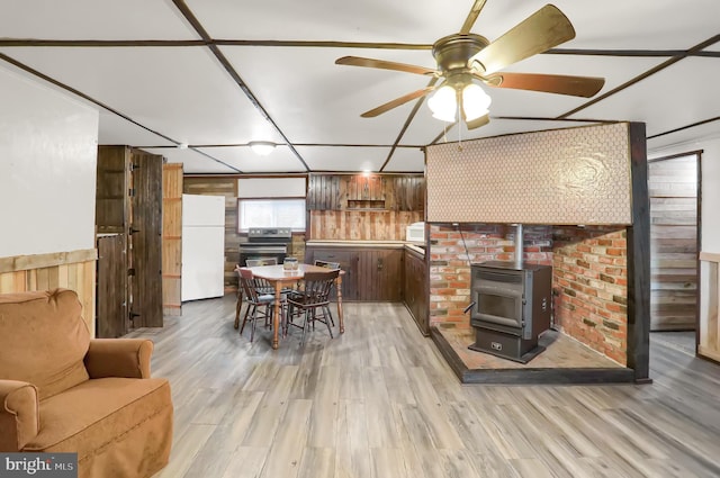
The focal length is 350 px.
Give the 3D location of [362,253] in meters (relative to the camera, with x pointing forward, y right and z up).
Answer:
(5.64, 0.05, -0.24)

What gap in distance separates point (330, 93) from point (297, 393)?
2189mm

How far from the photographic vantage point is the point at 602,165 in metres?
2.91

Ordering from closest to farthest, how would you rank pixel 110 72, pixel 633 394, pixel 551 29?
pixel 551 29 → pixel 110 72 → pixel 633 394

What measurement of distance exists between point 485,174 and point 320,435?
272 cm

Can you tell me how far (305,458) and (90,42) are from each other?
2454 millimetres

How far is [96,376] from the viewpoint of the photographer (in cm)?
191

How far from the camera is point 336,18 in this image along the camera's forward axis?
5.08ft

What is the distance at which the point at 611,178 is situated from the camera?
9.45 feet

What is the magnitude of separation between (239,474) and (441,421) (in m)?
1.25

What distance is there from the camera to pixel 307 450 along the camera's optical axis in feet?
6.40

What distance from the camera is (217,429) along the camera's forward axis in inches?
84.4

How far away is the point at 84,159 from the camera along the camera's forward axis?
285cm

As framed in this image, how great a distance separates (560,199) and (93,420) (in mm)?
3535

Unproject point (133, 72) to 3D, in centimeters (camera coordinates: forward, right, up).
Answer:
(210, -137, 101)

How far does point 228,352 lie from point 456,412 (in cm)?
221

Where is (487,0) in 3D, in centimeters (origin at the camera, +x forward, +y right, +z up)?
(143, 53, 98)

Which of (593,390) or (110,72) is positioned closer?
(110,72)

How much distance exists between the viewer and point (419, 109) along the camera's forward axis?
2.73 metres

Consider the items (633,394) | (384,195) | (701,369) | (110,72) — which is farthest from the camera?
(384,195)

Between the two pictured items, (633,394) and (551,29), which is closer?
(551,29)

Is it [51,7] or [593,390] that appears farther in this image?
[593,390]

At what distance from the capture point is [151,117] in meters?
2.97
